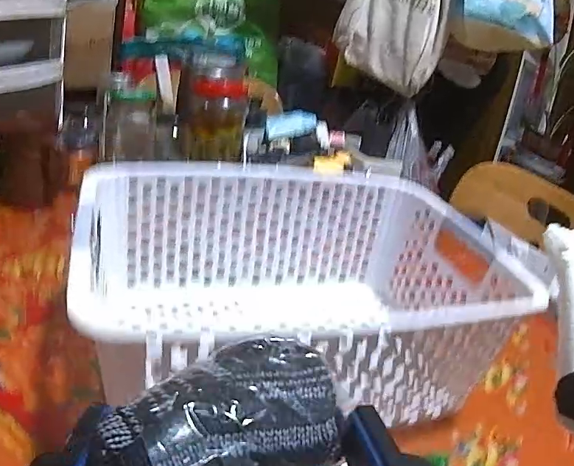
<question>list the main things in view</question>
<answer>white plastic basket, plastic-wrapped knit item, glass jars, hanging bags, wooden chair</answer>
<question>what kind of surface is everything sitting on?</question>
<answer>table with an orange patterned tablecloth</answer>
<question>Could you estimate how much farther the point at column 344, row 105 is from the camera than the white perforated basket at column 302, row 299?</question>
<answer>92.1 cm</answer>
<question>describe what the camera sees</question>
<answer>A gripper holds a dark knitted item in clear plastic wrap in front of an empty white perforated basket on a cluttered table.</answer>
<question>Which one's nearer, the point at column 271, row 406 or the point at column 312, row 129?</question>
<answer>the point at column 271, row 406</answer>
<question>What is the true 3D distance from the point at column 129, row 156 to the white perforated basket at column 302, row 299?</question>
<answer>34.7 cm</answer>
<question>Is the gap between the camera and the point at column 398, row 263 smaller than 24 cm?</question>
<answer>no</answer>
